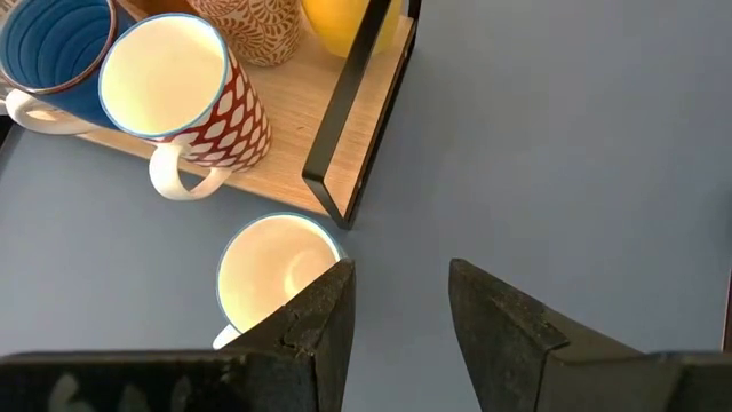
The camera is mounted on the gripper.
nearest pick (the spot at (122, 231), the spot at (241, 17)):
The spot at (241, 17)
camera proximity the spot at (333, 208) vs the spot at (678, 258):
The spot at (333, 208)
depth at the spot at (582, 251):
32.5 cm
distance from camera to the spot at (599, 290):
31.7 cm
